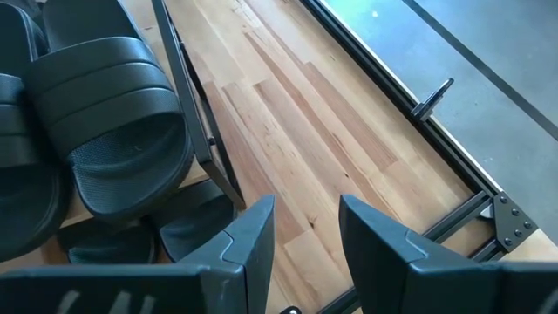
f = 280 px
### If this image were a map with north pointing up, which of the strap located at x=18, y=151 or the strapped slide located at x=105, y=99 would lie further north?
the strapped slide

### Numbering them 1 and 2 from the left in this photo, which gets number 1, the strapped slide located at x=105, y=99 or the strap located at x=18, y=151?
the strap

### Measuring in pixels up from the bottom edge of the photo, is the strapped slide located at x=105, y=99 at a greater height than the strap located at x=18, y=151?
yes

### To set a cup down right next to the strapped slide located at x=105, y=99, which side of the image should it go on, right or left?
left

